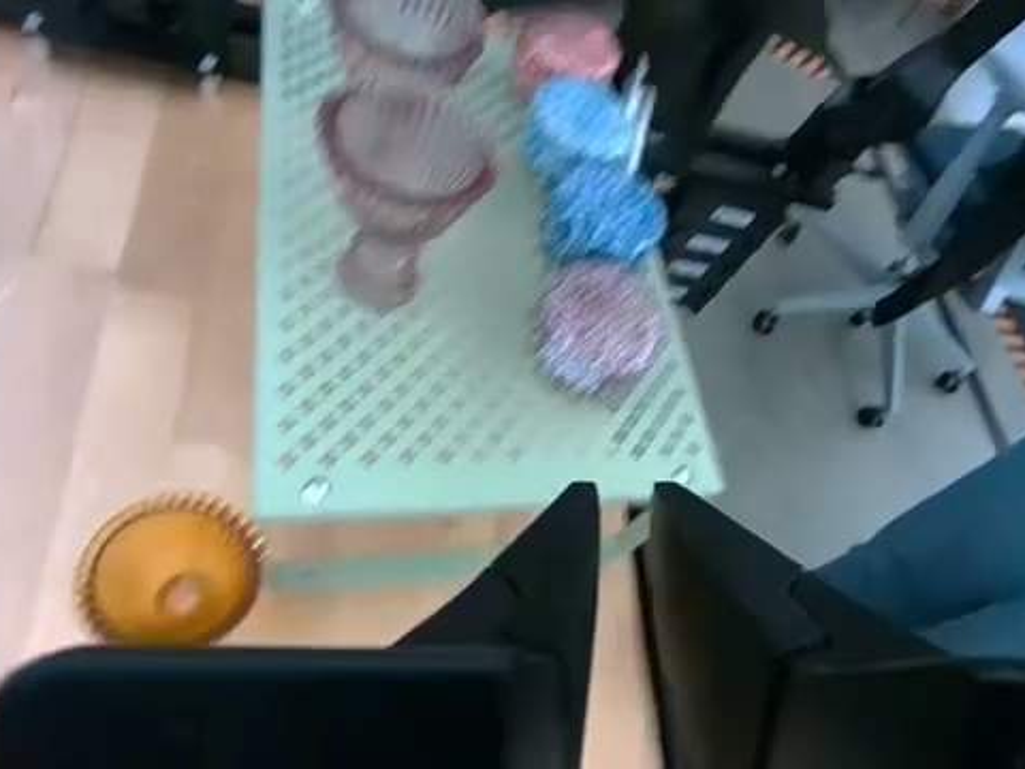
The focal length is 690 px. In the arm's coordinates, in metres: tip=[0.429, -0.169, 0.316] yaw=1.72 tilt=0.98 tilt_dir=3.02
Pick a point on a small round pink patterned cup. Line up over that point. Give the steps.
Small round pink patterned cup: at (566, 43)
Spot straight below the gripper: (351, 740)
Gap right in the picture ≈ 0.042 m
Gap up in the picture ≈ 0.354 m
Picture right, in the arm's axes = (cos(yaw), sin(yaw)) = (cos(1.72), sin(1.72)) = (-0.149, 0.989)
Picture up, in the arm's axes = (-sin(yaw), cos(yaw)) = (-0.989, -0.149)
Move = gap right × picture right + gap up × picture up = 0.042 × (-0.149, 0.989) + 0.354 × (-0.989, -0.149) = (-0.356, -0.011) m
New position = tip + move = (0.429, -0.169) + (-0.356, -0.011) = (0.073, -0.180) m
Length of the move = √((-0.356)² + (-0.011)²) = 0.356 m
Lined up to begin with (within 0.02 m)? 0.356 ≥ 0.02, so no
